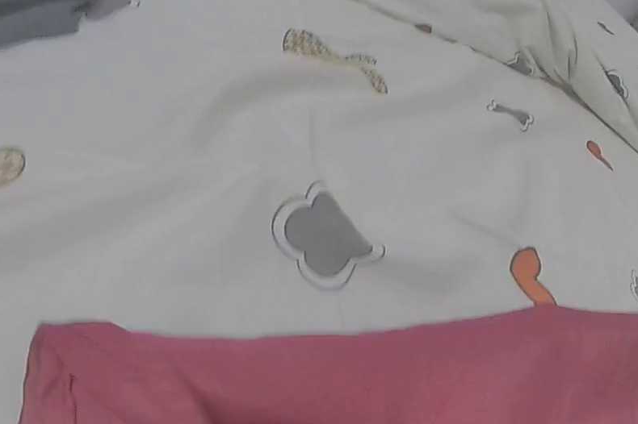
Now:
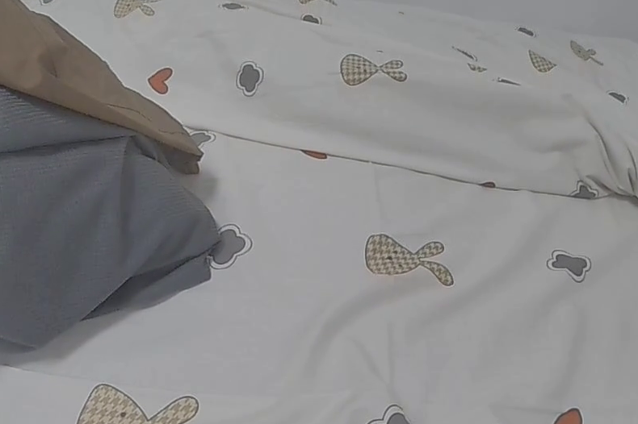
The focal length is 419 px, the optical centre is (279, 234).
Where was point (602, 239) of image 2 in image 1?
[539, 106]
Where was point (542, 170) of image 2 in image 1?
[482, 28]
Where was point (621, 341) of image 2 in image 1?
[568, 197]
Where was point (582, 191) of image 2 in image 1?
[519, 63]
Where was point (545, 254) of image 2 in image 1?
[485, 100]
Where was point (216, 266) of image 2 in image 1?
[88, 20]
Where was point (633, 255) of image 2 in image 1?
[570, 131]
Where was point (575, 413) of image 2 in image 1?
[533, 253]
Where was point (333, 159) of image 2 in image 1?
out of view
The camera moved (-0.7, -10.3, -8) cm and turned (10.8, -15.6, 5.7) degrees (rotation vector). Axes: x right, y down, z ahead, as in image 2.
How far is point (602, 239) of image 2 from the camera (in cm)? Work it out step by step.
Same point in image 1: (539, 106)
Lens distortion: too large to triangulate
Depth by eye ≈ 40.1 cm
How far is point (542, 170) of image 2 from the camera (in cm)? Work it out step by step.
Same point in image 1: (482, 28)
Lens distortion: too large to triangulate
Depth by eye ≈ 45.2 cm
